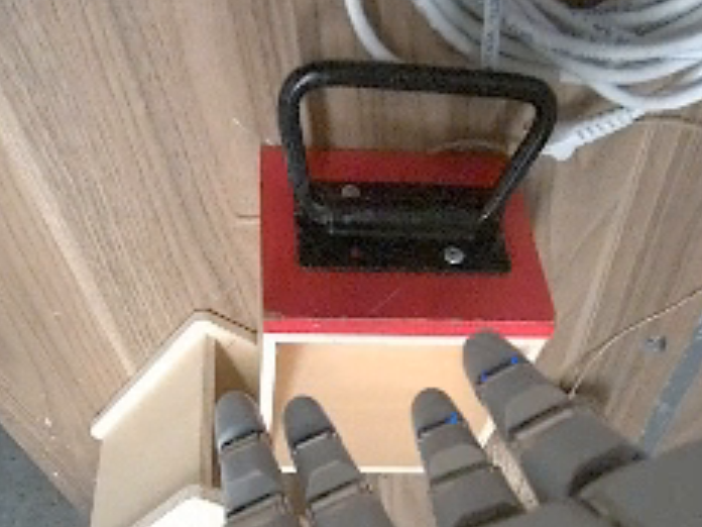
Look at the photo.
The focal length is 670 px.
<question>Camera distance of pixel [16, 195]?
[1] 20.0 cm
[2] 31.8 cm
[3] 12.6 cm
[4] 50.5 cm</question>
<answer>2</answer>
<question>Compute the norm of the vector from pixel [700, 395] to the black handle at [400, 222].
[1] 31.9 cm
[2] 19.2 cm</question>
<answer>1</answer>
<question>Estimate the distance from the camera to pixel [570, 143].
[1] 31.0 cm
[2] 17.4 cm</question>
<answer>1</answer>
